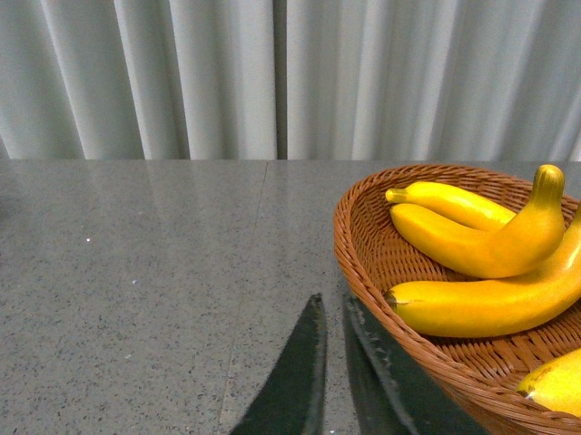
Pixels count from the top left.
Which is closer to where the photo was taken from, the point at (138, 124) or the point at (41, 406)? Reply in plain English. the point at (41, 406)
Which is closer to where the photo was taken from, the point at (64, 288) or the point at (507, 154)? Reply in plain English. the point at (64, 288)
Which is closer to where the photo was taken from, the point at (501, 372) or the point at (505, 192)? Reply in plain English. the point at (501, 372)
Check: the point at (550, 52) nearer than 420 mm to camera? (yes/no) No.
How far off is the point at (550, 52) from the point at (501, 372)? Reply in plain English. It comes to 583 mm.
